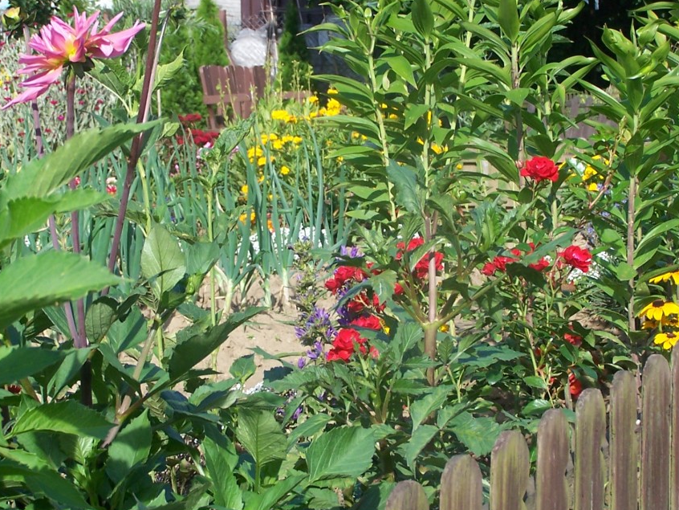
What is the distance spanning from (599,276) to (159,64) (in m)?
2.29

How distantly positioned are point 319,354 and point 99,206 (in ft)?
2.49

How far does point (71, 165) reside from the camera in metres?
0.81

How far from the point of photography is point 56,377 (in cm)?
120

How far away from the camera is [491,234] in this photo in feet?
6.67

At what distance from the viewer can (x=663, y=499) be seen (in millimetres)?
1982

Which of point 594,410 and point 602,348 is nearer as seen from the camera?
point 594,410

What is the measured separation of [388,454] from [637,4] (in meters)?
15.0

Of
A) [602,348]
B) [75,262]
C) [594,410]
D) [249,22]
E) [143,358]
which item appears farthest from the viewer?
[249,22]

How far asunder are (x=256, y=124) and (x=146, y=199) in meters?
3.95

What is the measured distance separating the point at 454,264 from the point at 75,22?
1561 millimetres

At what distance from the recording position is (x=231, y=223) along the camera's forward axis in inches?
85.0

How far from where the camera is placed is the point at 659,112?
3085mm

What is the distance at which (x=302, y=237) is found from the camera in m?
4.46

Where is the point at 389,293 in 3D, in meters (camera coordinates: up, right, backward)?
(-0.09, 0.11, -2.16)

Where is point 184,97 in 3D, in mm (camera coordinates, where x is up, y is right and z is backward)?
(2776, -2727, -16742)

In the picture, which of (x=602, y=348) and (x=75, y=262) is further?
(x=602, y=348)

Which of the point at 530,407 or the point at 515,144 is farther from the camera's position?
the point at 515,144

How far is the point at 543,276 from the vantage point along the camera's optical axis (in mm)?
2402

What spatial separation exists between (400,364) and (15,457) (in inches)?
36.9

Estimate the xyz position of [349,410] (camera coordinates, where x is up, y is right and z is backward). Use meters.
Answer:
(-0.32, 0.02, -1.98)

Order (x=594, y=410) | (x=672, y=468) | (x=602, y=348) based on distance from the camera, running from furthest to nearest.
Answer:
(x=602, y=348), (x=672, y=468), (x=594, y=410)

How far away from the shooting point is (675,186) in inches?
121
